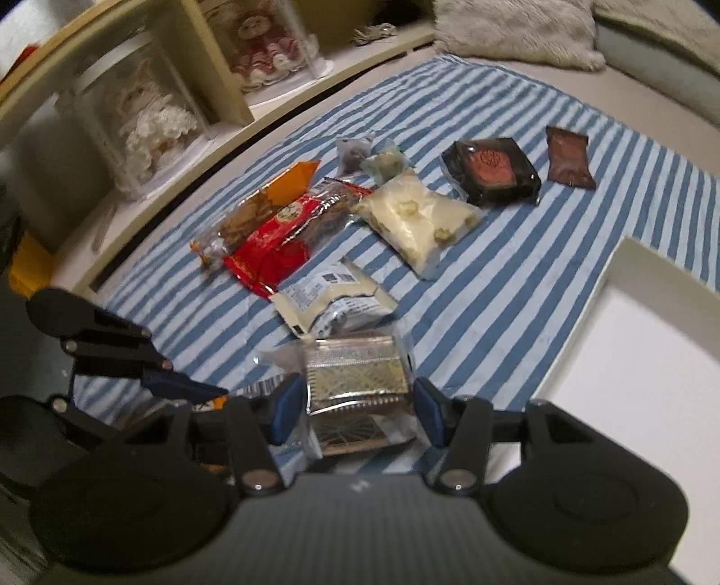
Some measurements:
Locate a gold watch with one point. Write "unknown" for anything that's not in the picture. unknown
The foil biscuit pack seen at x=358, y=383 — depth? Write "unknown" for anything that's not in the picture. 0.135 m
